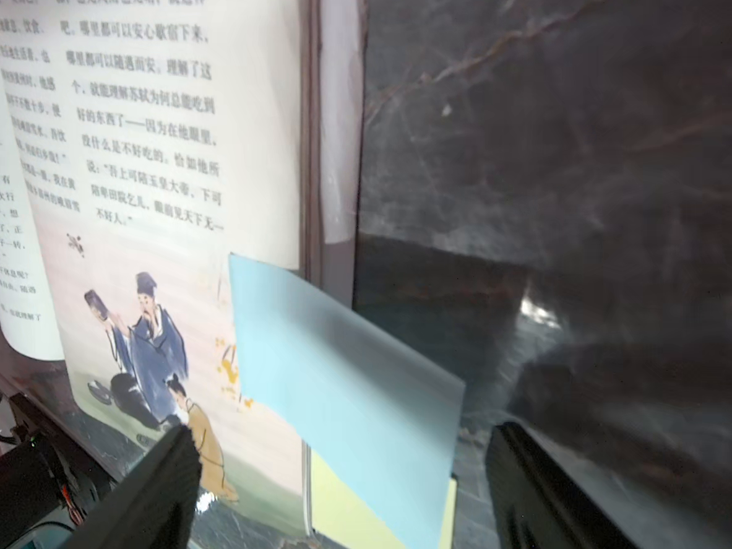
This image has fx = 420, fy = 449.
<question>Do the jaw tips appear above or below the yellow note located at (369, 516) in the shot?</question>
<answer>Above</answer>
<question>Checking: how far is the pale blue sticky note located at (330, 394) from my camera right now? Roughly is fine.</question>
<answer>129 millimetres</answer>
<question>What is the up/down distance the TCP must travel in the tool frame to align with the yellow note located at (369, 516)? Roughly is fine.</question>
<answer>Down: 65 millimetres</answer>
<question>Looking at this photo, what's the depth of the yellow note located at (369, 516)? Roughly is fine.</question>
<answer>145 millimetres</answer>
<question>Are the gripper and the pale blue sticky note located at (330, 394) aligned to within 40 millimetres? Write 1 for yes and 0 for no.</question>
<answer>1</answer>
